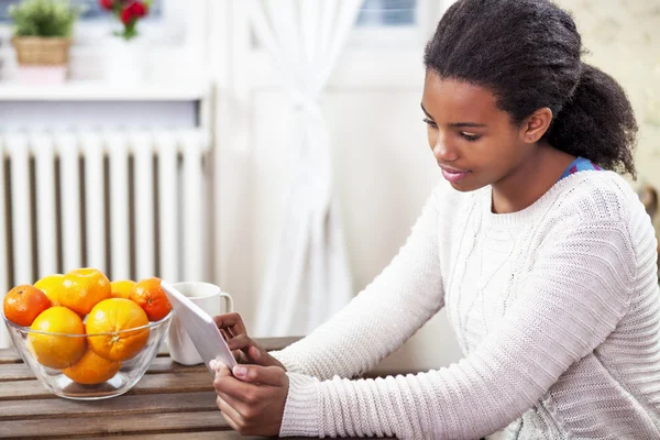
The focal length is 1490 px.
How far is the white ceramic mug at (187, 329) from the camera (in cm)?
221.3
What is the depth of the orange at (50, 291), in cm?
209.3
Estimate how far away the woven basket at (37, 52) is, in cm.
375.2
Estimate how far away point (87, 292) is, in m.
2.081
